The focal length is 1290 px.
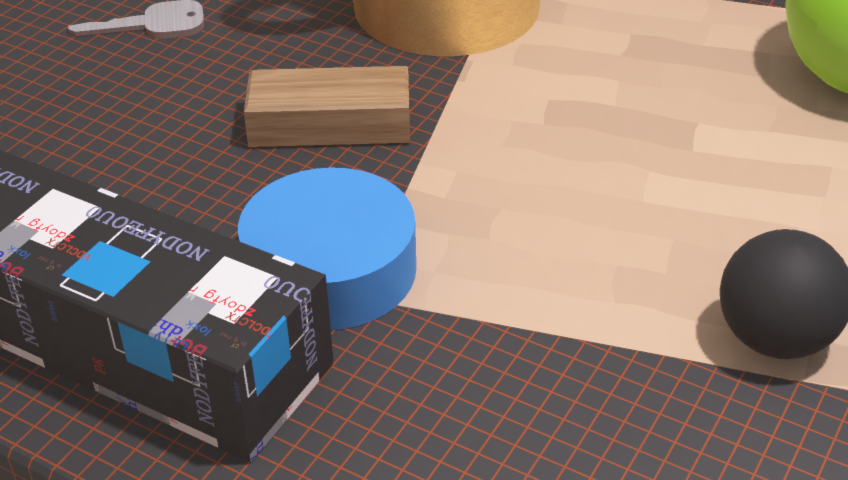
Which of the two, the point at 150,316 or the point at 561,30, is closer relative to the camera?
the point at 150,316

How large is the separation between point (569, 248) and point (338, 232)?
0.082 metres

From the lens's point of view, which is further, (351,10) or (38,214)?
(351,10)

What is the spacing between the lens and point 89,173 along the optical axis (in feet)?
1.574

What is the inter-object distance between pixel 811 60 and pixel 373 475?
9.57 inches

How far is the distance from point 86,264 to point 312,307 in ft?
0.225

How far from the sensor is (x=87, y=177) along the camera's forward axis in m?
0.478

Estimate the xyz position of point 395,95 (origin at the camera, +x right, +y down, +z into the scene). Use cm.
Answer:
(-1.1, -5.4, 48.2)

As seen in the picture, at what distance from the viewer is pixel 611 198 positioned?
46.4cm

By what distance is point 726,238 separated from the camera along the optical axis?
0.447 m

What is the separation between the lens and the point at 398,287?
1.378ft

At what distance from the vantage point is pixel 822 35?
0.479 m

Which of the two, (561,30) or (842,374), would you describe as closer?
(842,374)

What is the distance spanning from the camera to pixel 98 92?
0.519 metres

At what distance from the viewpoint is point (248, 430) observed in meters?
0.367

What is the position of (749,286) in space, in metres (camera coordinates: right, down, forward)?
(0.097, 0.014, 0.383)

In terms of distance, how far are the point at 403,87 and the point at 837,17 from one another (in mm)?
161
